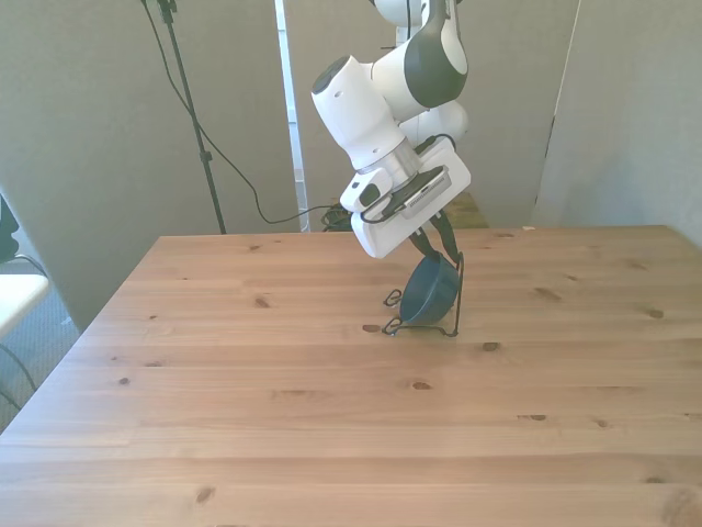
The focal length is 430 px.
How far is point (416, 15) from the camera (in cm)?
70.1
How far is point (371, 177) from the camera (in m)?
0.59
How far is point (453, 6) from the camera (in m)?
0.63
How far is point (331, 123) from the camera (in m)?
0.57
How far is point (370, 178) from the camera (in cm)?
59.4
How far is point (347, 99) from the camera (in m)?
0.55
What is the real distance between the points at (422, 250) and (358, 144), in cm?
19.7
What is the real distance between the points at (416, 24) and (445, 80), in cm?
24.5
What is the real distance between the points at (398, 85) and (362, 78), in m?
0.06
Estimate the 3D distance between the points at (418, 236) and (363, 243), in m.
0.09
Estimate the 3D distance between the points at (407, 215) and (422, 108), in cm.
15.2
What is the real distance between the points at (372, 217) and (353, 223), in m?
0.03
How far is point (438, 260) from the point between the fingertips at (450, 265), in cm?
3.3
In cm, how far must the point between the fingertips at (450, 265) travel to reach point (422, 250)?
6.3
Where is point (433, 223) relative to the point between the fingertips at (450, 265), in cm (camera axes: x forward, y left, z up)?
-3.2, 3.3, 6.5
